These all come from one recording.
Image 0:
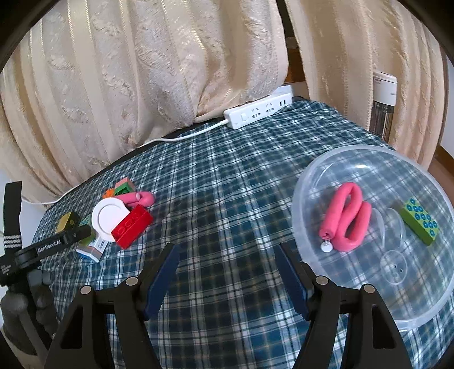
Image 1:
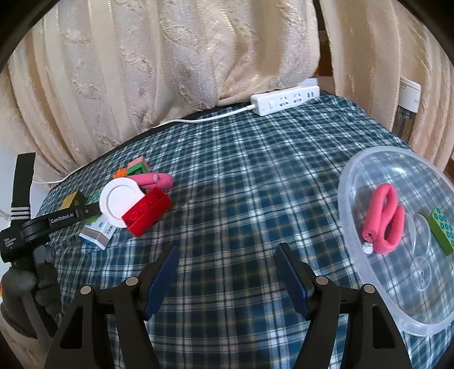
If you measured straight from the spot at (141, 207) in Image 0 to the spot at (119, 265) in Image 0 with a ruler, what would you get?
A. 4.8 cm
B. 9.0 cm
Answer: B
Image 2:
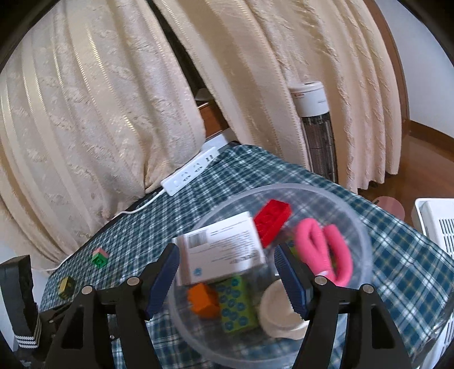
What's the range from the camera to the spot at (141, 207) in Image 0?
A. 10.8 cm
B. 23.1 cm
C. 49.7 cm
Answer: B
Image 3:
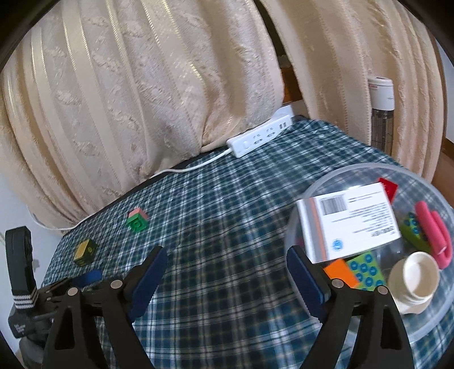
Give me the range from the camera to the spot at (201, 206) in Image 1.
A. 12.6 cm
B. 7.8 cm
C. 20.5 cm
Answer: C
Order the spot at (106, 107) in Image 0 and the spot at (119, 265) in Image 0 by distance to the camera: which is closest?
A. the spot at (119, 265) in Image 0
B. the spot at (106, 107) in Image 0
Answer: A
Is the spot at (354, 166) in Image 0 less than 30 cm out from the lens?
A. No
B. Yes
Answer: B
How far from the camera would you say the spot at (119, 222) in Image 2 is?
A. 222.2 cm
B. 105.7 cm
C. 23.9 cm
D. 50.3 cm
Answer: D
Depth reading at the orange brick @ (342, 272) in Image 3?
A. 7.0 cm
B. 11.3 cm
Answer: B
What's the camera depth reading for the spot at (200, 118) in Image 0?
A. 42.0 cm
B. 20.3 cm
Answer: A
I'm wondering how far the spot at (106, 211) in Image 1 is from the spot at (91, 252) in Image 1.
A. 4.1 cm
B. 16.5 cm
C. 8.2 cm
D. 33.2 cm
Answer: C
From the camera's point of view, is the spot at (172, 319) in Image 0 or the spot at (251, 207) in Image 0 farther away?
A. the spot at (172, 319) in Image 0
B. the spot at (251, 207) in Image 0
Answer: B
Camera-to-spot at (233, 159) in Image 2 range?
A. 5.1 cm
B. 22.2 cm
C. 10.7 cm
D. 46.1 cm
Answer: D
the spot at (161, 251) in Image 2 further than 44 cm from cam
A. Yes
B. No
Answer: B
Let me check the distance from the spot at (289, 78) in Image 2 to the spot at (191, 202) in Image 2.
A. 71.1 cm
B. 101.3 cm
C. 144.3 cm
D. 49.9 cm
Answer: D
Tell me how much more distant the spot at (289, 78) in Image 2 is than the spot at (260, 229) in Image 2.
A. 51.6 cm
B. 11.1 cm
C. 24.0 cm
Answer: C
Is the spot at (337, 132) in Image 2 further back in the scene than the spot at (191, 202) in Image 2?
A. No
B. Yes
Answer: B
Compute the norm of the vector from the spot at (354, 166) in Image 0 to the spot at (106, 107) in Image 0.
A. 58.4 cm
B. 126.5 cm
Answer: A
